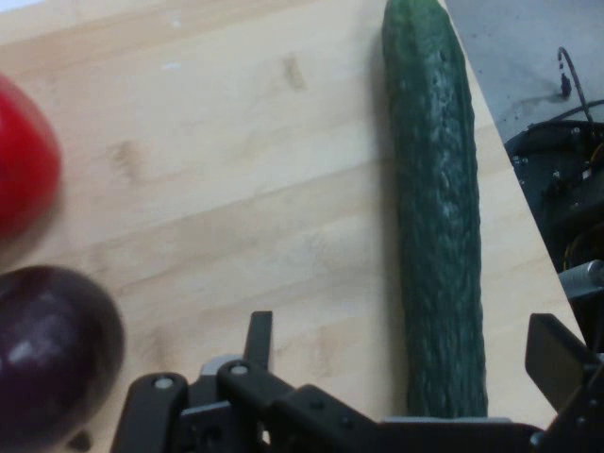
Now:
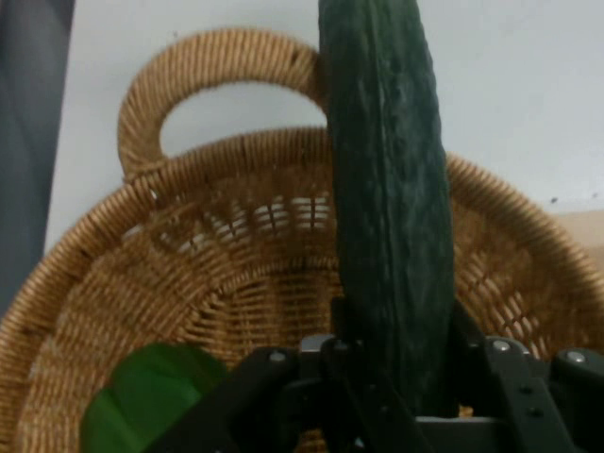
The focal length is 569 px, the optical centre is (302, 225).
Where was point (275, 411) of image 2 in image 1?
moved
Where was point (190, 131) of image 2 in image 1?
out of view
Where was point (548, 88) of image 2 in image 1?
out of view
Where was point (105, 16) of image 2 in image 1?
out of view
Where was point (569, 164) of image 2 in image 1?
out of view
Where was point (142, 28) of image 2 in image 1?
out of view
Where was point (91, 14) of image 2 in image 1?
out of view
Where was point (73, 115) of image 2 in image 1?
out of view
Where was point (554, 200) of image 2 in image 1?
out of view
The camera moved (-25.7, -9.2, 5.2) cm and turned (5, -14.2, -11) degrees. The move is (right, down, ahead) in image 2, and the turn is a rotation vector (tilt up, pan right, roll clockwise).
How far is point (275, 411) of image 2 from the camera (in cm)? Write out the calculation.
In image 1: it moved, so can't triangulate
Estimated depth ≈ 12.7 cm
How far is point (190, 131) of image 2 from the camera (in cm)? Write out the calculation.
In image 1: out of view, so can't triangulate
Estimated depth ≈ 34.2 cm
